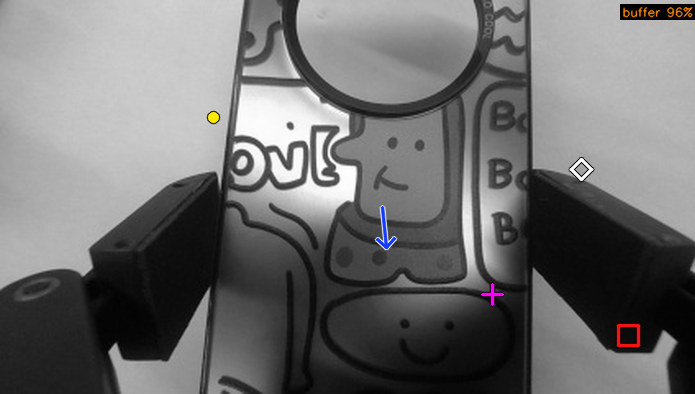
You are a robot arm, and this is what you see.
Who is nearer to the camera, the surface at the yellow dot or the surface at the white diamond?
surface at the white diamond
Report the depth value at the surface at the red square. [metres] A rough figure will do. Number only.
0.06
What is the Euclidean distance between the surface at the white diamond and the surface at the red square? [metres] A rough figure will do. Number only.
0.08
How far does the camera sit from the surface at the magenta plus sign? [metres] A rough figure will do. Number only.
0.08
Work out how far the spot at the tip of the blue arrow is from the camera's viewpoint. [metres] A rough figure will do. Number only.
0.08
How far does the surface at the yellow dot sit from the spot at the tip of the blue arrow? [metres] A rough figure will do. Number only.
0.11
